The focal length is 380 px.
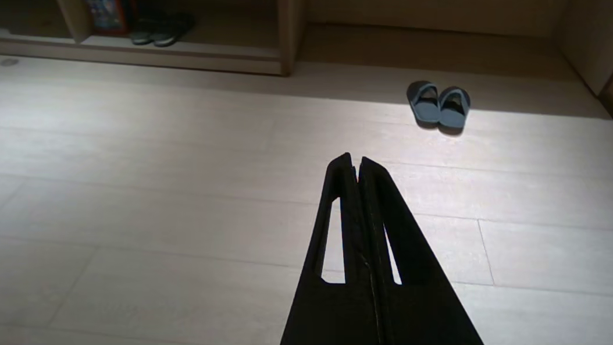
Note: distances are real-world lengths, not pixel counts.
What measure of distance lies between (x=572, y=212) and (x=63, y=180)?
1.388 metres

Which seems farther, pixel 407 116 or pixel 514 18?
pixel 514 18

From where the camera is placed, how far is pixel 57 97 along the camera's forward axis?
1356mm

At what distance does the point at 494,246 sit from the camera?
0.885m

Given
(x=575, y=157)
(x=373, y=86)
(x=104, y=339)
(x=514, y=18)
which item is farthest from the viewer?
(x=514, y=18)

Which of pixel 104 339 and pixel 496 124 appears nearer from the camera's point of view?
pixel 104 339

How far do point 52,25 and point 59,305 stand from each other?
131.2 centimetres

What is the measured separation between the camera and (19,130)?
3.991ft

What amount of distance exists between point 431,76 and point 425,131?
359 mm

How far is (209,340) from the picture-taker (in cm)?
73.4

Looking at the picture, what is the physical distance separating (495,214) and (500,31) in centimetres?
116.2

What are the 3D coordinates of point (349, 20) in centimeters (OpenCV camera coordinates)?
(20.7, -73.0, 180.3)

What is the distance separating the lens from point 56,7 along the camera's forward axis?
1727 mm

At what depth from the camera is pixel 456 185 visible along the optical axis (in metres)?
1.036

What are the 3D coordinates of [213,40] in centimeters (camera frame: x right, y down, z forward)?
(-36.6, -52.4, 152.2)

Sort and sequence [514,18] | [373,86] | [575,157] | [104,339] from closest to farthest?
1. [104,339]
2. [575,157]
3. [373,86]
4. [514,18]

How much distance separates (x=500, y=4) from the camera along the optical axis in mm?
1644

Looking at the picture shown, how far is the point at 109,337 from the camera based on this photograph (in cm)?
73.8

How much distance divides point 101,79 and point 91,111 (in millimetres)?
204

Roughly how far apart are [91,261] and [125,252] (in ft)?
0.240

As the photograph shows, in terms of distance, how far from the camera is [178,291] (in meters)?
0.811

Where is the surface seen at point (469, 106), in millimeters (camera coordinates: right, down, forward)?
(572, -231, 1290)

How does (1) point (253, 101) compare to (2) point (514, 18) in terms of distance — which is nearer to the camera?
(1) point (253, 101)
